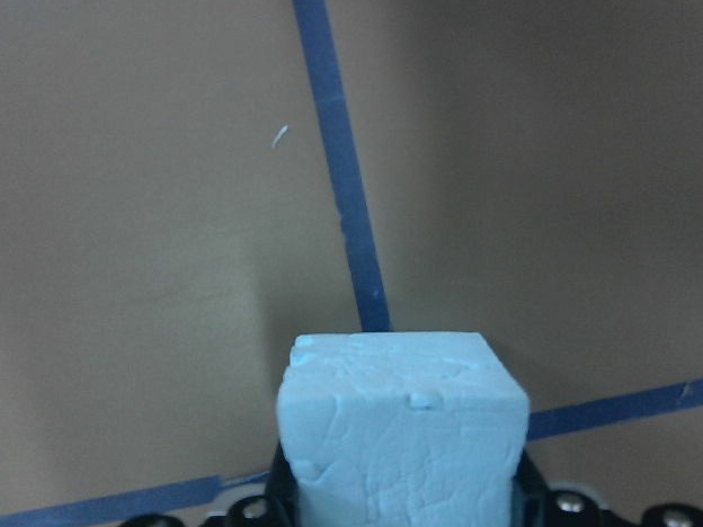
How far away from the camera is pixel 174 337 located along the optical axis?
0.18 m

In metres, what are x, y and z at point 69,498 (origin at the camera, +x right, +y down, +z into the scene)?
(-0.100, 0.083, 0.185)

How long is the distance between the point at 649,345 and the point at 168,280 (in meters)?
0.16

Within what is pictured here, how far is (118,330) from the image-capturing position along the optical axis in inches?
6.95

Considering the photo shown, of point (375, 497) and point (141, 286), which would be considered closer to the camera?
point (375, 497)

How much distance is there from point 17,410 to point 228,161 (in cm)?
11.4

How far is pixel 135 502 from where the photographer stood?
18.5 cm

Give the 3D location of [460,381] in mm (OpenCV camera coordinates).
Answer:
(26, 29, 127)

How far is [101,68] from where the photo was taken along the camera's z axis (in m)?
0.17

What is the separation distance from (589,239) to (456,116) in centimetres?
6.0

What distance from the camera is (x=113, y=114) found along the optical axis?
167mm

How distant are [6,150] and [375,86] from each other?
0.12m

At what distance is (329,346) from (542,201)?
85 mm

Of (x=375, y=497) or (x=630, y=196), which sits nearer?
(x=375, y=497)

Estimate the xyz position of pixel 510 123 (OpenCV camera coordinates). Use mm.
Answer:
(51, -45, 168)

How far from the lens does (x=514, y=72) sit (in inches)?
6.52

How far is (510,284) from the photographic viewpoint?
0.17 m

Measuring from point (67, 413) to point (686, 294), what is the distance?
0.707 feet

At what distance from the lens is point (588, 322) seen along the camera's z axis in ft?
0.58

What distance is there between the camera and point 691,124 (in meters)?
0.17

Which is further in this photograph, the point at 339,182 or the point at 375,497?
the point at 339,182
